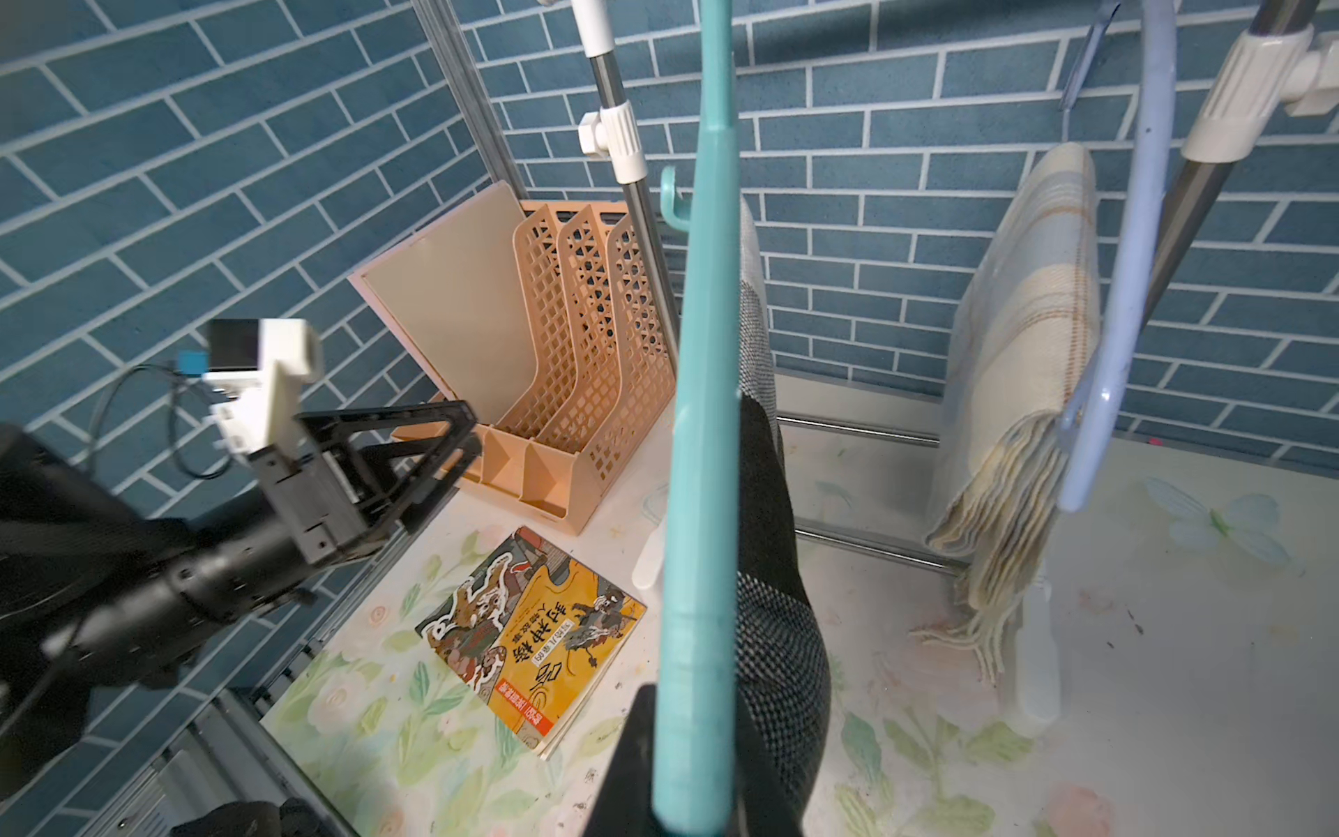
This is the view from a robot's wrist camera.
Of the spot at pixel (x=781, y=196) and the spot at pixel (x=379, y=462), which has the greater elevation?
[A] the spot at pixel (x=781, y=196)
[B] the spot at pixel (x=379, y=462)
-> B
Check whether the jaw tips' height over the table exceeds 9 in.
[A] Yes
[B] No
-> A
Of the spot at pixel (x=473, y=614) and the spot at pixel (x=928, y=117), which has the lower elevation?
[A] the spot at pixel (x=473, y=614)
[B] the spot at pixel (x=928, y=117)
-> A
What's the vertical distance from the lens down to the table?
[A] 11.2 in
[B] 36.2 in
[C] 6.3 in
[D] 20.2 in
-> D
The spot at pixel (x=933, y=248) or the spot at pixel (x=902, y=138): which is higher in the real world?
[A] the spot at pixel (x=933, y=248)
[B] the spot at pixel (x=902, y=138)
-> B
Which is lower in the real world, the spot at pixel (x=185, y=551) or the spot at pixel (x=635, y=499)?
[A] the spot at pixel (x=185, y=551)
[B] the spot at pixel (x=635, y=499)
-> B
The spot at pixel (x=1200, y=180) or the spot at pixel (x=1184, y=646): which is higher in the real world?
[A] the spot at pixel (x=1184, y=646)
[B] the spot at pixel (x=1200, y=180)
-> B
